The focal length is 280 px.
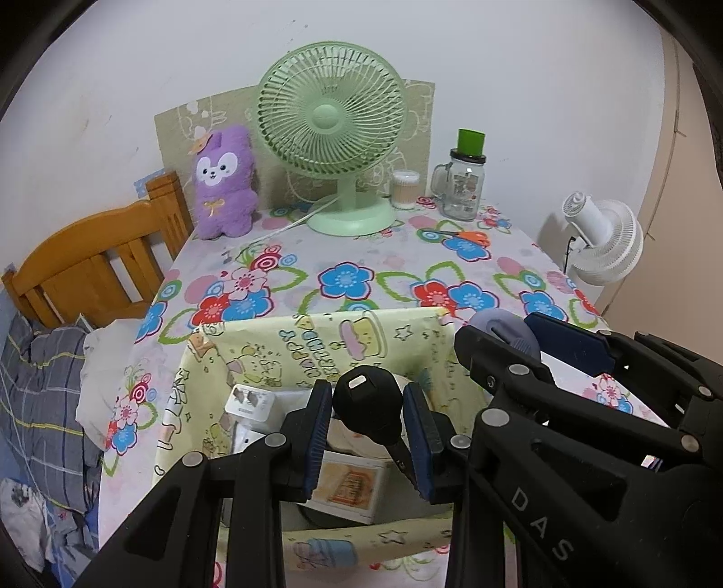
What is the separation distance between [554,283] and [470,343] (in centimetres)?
39.0

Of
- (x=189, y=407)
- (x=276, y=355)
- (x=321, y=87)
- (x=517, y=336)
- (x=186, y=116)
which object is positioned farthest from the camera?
(x=186, y=116)

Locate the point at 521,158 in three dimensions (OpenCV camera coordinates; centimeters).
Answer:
(42.0, -42.0, 56.8)

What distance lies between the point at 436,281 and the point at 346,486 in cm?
29.9

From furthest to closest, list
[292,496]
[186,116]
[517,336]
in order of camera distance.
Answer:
[186,116]
[517,336]
[292,496]

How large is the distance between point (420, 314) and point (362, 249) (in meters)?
0.261

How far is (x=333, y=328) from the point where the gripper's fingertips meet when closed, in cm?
7.6

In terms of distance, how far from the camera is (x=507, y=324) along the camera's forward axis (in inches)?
5.02

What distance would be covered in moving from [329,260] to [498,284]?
25.7 centimetres

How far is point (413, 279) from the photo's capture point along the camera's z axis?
0.381 m

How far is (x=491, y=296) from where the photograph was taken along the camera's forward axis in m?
0.358

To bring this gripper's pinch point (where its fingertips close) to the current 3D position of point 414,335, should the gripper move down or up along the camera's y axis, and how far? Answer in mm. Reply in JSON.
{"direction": "up", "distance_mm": 20}

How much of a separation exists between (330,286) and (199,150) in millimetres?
390

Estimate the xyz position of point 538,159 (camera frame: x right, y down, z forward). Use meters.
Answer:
(0.484, -0.435, 0.567)

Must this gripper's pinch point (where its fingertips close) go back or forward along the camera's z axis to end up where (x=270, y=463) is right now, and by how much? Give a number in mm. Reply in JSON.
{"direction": "back", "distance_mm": 64}

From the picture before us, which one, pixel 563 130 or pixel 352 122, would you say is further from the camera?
pixel 563 130

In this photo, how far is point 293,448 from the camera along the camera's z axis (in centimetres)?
7.5

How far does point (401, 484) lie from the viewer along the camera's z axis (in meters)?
0.191

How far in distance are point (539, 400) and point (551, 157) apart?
2.780 feet

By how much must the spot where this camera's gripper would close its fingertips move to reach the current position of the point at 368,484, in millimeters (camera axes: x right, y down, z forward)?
(3, 69, 19)

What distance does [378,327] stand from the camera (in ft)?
0.661

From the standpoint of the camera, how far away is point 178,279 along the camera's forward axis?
15.39 inches

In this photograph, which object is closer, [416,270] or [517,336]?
[517,336]

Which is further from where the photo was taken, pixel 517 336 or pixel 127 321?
pixel 127 321

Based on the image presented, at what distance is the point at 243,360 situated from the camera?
21.0 cm

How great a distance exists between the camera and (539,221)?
72.1 cm

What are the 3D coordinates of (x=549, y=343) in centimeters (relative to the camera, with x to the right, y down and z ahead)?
(9.4, 1.4, 11.8)
